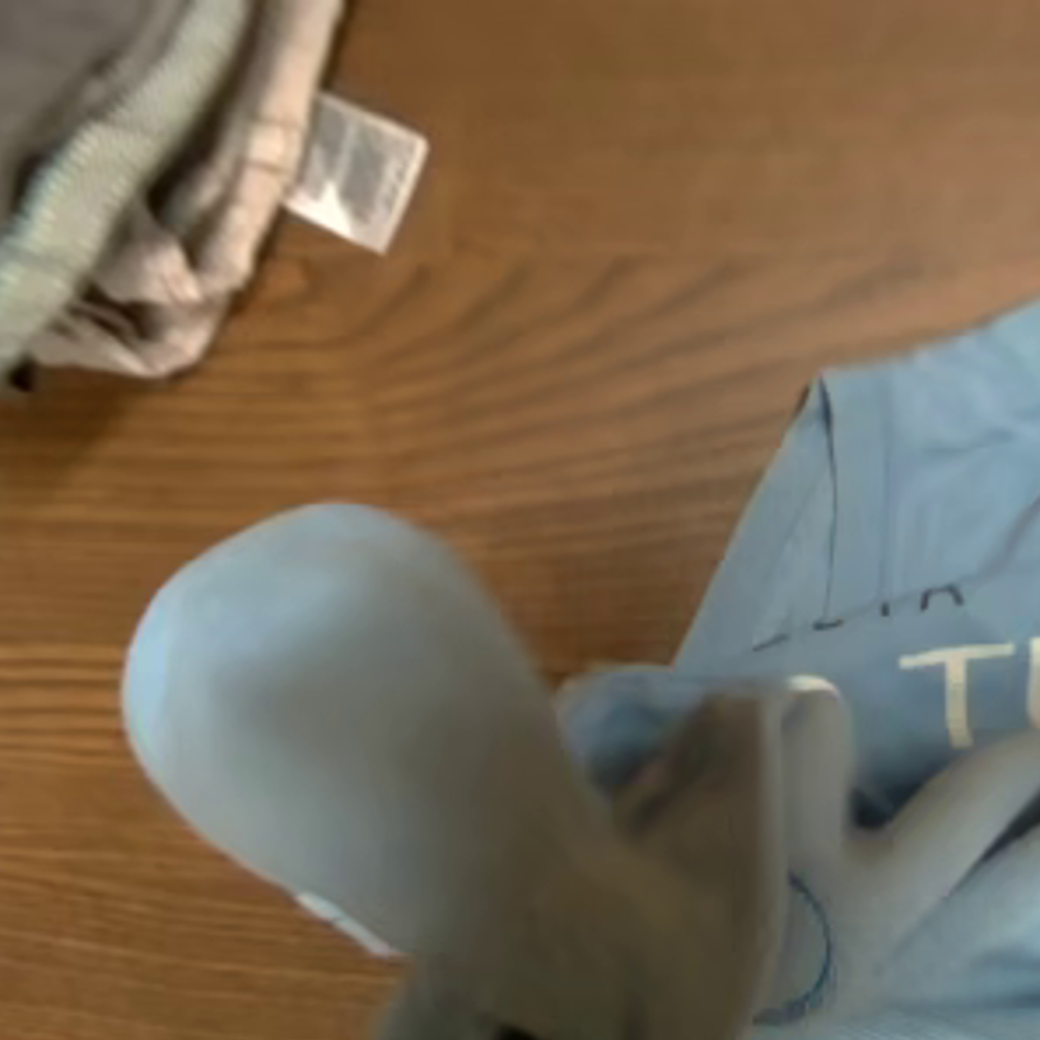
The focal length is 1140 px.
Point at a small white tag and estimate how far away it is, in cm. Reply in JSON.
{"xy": [369, 152], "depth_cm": 34.5}
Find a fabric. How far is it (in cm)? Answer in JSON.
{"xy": [141, 320], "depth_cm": 34.0}
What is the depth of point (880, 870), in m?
0.317
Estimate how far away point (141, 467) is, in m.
0.359
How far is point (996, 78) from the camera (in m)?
0.326
